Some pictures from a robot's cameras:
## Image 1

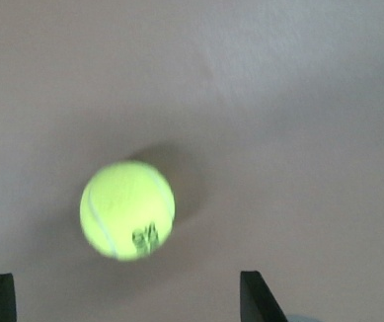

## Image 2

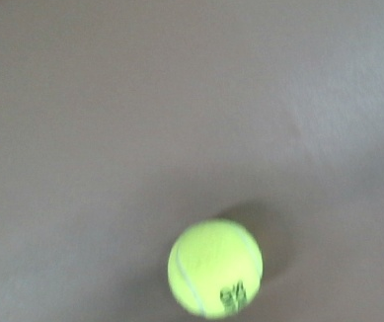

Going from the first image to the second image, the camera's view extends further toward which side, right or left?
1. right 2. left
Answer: 2
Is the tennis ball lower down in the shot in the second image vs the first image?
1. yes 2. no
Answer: 1
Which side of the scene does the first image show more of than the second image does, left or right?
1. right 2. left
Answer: 1
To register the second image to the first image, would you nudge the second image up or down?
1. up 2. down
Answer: 1
